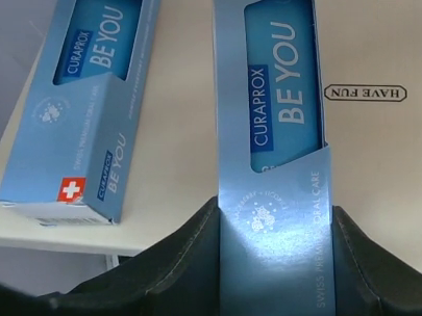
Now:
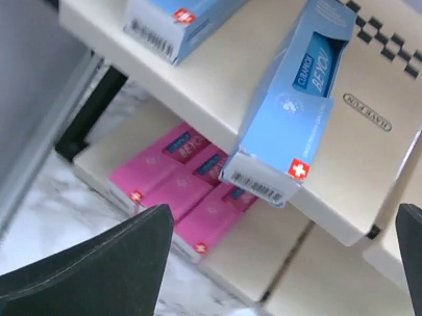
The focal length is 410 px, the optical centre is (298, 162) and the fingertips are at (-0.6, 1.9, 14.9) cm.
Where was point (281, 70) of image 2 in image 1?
[223, 151]
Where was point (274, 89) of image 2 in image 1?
[228, 199]
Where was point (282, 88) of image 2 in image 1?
[239, 186]
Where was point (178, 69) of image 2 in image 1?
[123, 224]
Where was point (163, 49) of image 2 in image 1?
[89, 222]
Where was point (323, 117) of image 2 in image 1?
[322, 192]
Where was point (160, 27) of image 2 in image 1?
[62, 212]
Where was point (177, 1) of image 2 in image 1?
[53, 175]
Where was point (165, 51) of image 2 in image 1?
[93, 222]
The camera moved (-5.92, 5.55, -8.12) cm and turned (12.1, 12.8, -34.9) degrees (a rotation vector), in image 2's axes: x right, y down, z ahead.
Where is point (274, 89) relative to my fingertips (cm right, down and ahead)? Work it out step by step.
In image 1: (228, 199)
Lens distortion: small
With the camera's turn undone = (228, 199) rotated by (-12.1, -12.8, 34.9) degrees = (93, 208)
Shift in x = 93 − 274 = -181 px
Pixels from centre = 93 − 298 = -205 px
Depth = (focal length × move right − pixels from centre × move ahead) / shift = (410 × (-5.92) − (-205) × (-8.12)) / (-181) = (-2427.2 − 1664.6) / (-181) = -4091.8 / (-181) = 22.6 cm
Right of the camera = (x − centre x) × depth / focal length = (274 − 298) × 22.6 / 410 = -1.3 cm
Down from the camera = (y − centre y) × depth / focal length = (89 − 162) × 22.6 / 410 = -4.0 cm
From the fingertips = (right, down, depth) − fingertips = (-1.3, -4.0, 22.6) − (-0.6, 1.9, 14.9) = (-0.7, -5.9, 7.7) cm
Between the fingers? no
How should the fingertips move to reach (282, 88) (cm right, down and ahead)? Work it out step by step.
In image 1: (239, 186)
Lens distortion: small
With the camera's turn undone = (239, 186) rotated by (-12.1, -12.8, 34.9) degrees = (113, 203)
Shift in x = 113 − 282 = -169 px
Pixels from centre = 113 − 298 = -185 px
Depth = (focal length × move right − pixels from centre × move ahead) / shift = (410 × (-5.92) − (-185) × (-8.12)) / (-169) = (-2427.2 − 1502.2) / (-169) = -3929.4 / (-169) = 23.3 cm
Right of the camera = (x − centre x) × depth / focal length = (282 − 298) × 23.3 / 410 = -0.9 cm
Down from the camera = (y − centre y) × depth / focal length = (88 − 162) × 23.3 / 410 = -4.2 cm
From the fingertips = (right, down, depth) − fingertips = (-0.9, -4.2, 23.3) − (-0.6, 1.9, 14.9) = (-0.3, -6.1, 8.4) cm
Between the fingers? no
